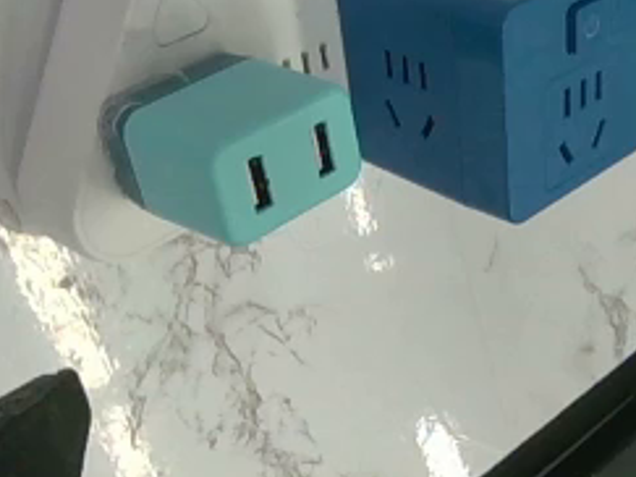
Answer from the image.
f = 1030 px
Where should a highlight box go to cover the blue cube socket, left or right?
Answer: right
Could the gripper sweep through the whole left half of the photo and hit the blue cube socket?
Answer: no
